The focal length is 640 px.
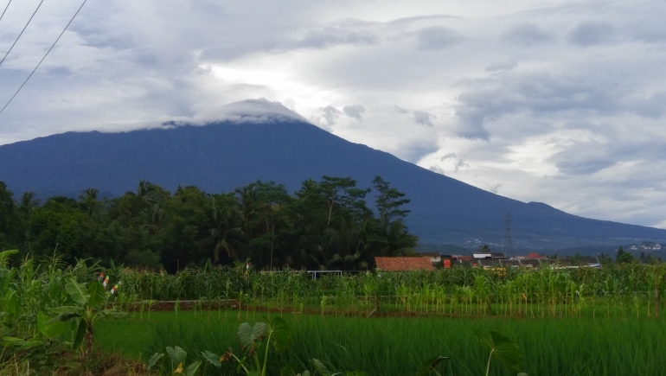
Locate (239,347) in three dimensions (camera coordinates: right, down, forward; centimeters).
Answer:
(-85, 145, 582)

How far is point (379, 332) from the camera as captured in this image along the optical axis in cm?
546

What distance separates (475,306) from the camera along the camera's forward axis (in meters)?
17.1

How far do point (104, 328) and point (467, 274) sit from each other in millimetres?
12711

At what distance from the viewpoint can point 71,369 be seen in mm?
6164

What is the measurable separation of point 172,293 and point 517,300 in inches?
409

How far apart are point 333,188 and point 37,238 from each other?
22635mm

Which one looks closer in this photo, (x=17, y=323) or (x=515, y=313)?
(x=17, y=323)

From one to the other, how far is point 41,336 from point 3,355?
506 mm

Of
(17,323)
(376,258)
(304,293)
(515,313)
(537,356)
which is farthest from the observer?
(376,258)

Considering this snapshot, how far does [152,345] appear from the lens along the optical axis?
267 inches

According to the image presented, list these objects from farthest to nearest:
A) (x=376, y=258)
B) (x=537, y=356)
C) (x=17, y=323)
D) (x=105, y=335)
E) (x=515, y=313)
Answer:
(x=376, y=258)
(x=515, y=313)
(x=105, y=335)
(x=17, y=323)
(x=537, y=356)

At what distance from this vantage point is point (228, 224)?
46656mm

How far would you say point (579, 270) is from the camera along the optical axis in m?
17.0

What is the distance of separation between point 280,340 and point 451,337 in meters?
1.37

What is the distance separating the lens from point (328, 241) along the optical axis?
153ft

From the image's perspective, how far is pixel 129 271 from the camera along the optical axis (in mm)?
21203

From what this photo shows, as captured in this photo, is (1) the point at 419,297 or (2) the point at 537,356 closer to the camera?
(2) the point at 537,356

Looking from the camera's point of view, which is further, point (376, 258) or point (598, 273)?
point (376, 258)

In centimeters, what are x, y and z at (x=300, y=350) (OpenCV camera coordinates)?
(-28, 140, 555)

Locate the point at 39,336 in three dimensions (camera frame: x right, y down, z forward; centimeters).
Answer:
(-324, 164, 710)

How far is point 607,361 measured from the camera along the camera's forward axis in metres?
4.11

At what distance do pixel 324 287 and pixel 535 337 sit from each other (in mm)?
16640
